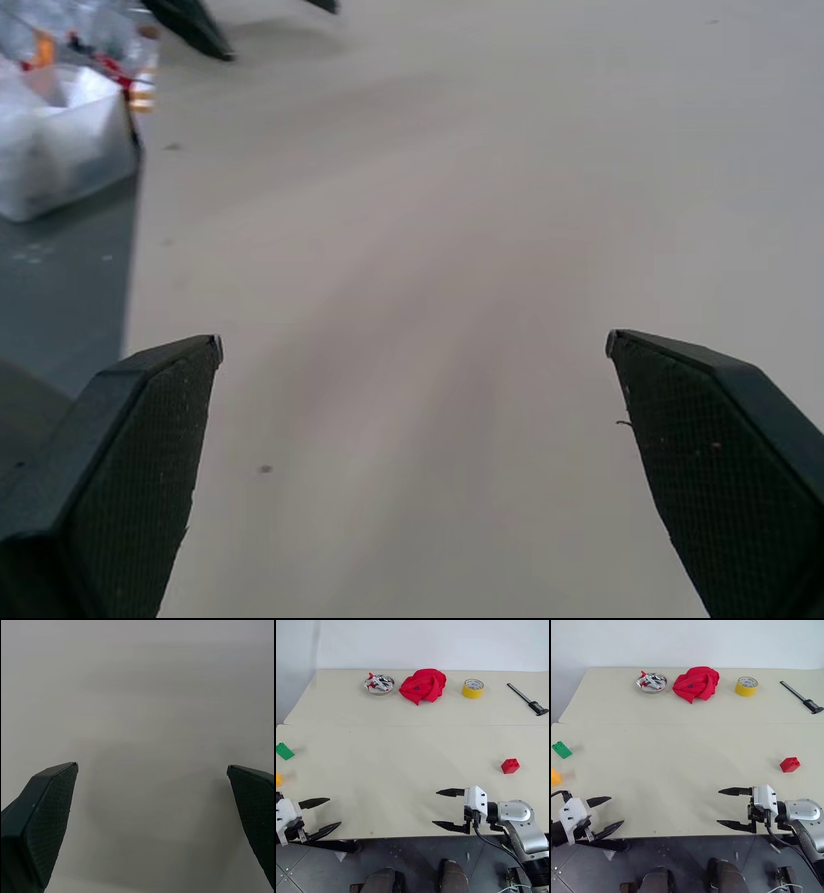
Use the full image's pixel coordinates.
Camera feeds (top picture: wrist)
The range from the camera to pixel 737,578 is 6.9cm.
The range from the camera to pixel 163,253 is 20.5cm.
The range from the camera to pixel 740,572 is 6.8cm.
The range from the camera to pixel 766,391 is 7.2cm.
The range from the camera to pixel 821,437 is 6.6cm.
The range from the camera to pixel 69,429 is 6.3cm.
